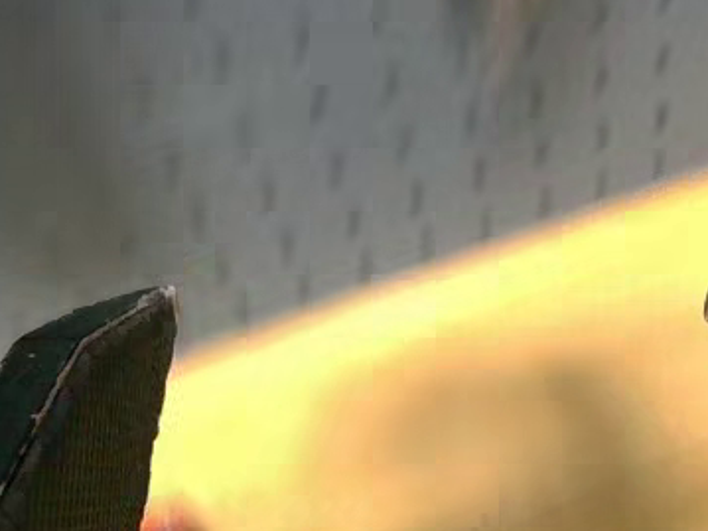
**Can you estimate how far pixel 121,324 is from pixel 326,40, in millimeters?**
around 182 mm

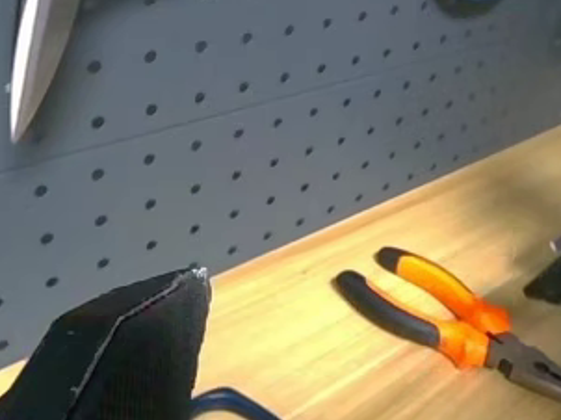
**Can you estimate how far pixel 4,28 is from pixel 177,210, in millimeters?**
around 134 mm

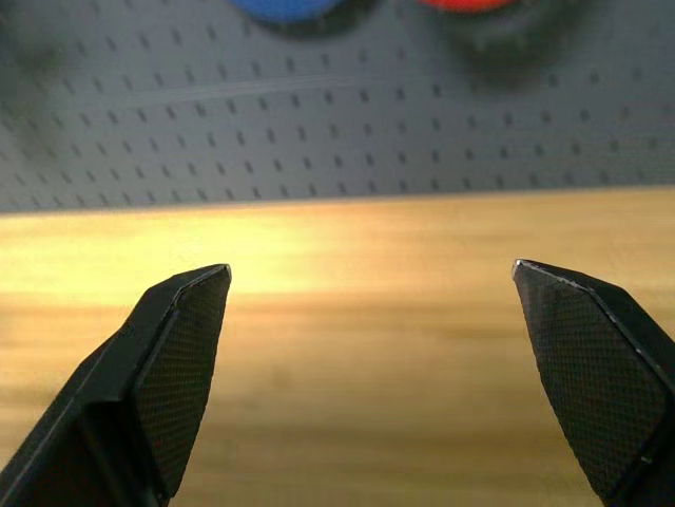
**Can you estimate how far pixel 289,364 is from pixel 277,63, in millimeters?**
around 199 mm

